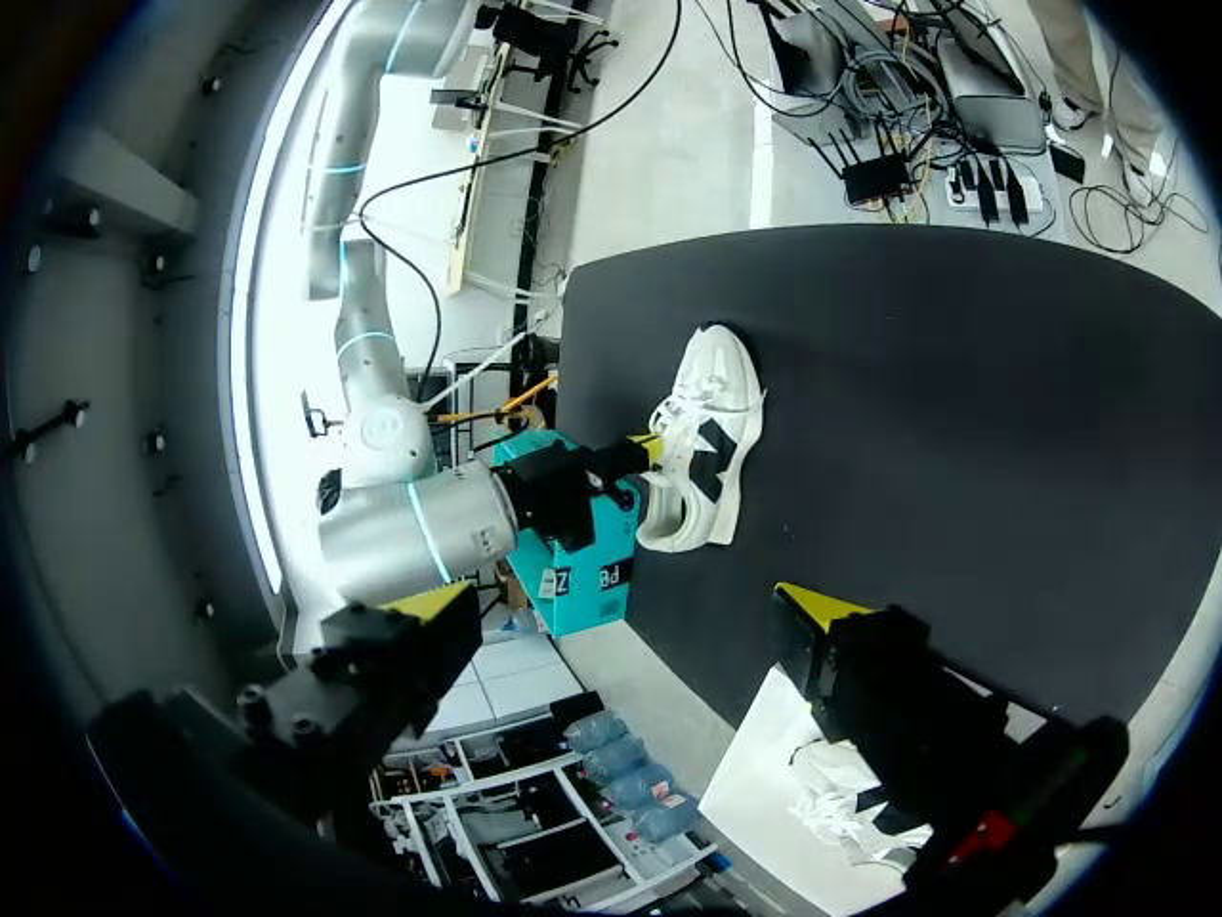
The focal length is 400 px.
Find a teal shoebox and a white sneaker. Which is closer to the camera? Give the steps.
Teal shoebox: at (579, 591), depth ≈ 68.2 cm
White sneaker: at (711, 419), depth ≈ 46.1 cm
Compare the depths: 46.1 < 68.2
Answer: white sneaker
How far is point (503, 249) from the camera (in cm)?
301.5
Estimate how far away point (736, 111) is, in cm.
124.6
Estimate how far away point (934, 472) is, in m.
0.282
